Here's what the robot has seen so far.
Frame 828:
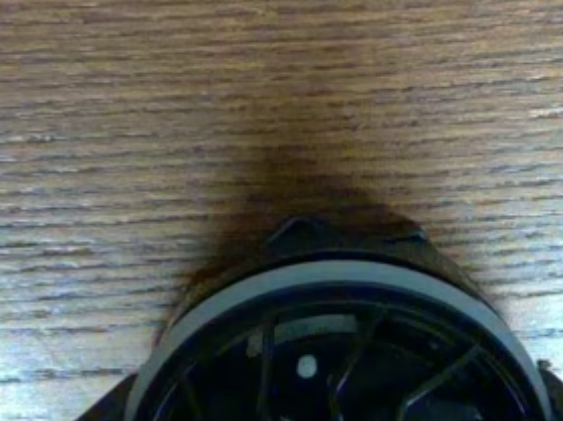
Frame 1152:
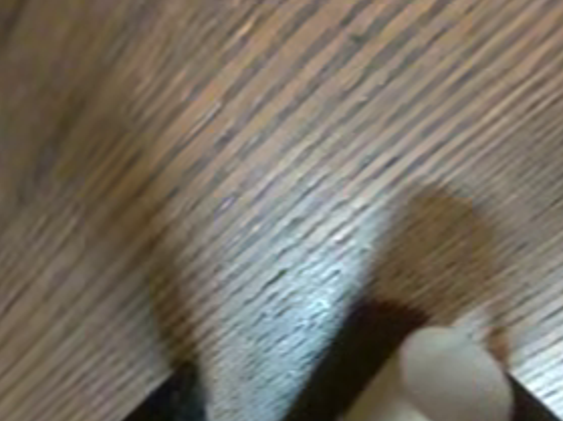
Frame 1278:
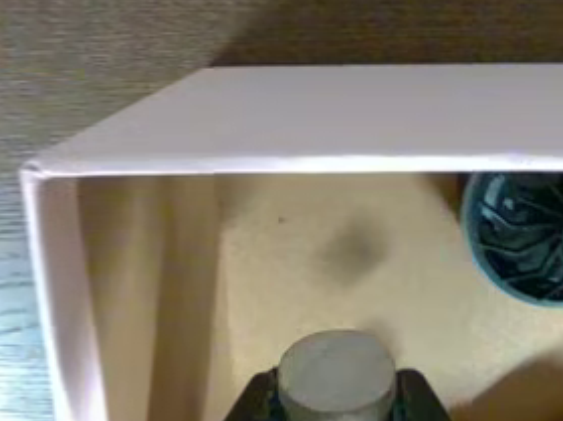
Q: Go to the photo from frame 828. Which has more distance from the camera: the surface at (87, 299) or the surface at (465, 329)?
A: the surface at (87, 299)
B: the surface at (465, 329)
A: A
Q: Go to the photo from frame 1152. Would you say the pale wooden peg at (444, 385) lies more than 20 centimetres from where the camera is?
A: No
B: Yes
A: A
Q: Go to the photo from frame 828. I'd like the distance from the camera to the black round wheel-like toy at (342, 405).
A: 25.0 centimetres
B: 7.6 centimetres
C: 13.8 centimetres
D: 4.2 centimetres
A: B
